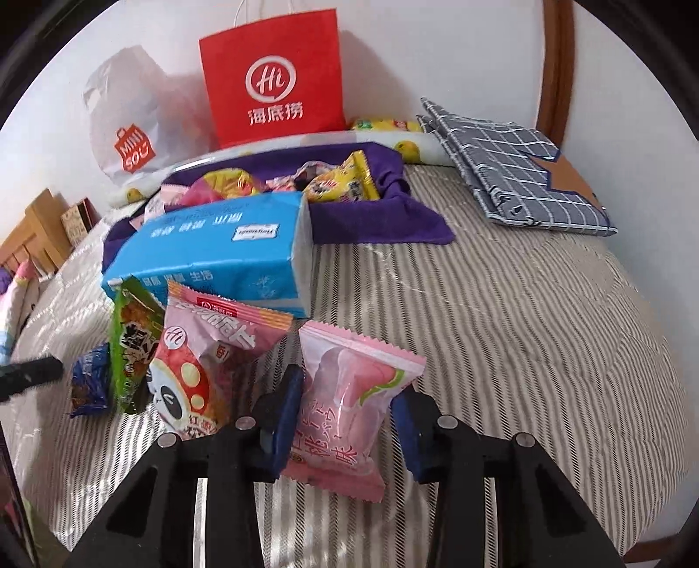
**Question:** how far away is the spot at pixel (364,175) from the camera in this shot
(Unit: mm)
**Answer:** 230 mm

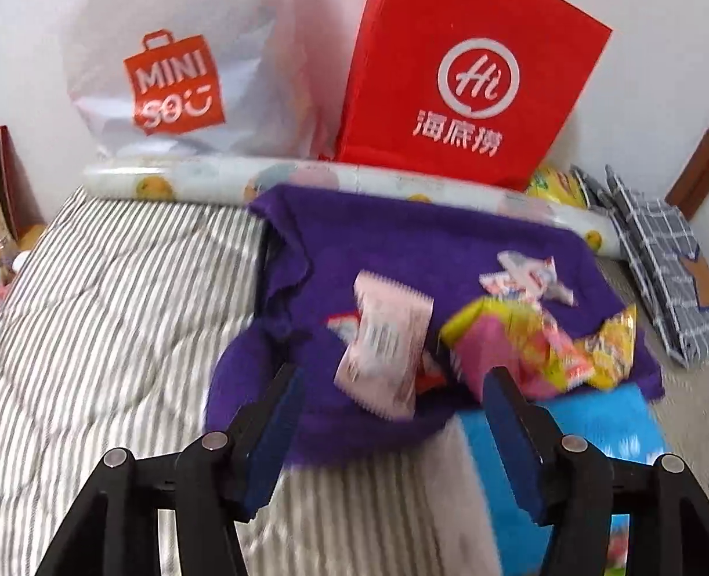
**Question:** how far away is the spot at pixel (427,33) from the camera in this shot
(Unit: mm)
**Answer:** 256 mm

